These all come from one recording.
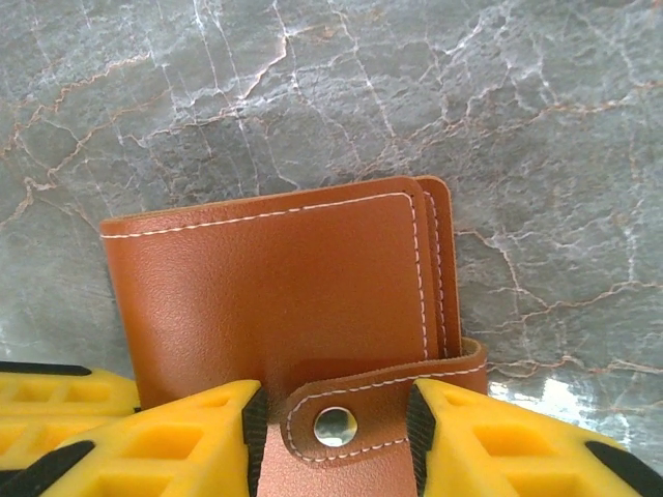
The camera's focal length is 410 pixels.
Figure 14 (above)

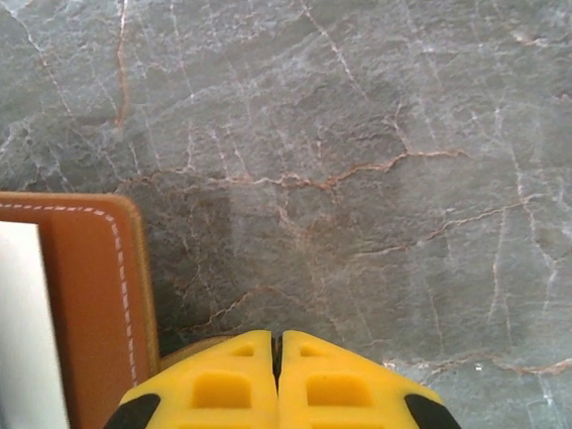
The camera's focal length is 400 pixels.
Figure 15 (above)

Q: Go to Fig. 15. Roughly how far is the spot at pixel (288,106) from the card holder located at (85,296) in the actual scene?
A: Roughly 62 mm.
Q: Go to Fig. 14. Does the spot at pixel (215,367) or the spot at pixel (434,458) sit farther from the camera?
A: The spot at pixel (215,367).
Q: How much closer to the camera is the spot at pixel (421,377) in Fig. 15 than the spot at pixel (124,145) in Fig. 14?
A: 22 mm.
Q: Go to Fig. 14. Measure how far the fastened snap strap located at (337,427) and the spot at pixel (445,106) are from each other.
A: Roughly 76 mm.
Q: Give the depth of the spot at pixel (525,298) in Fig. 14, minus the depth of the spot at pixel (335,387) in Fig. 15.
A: 24 mm.
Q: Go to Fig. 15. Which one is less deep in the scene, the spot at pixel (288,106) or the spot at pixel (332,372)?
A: The spot at pixel (332,372).
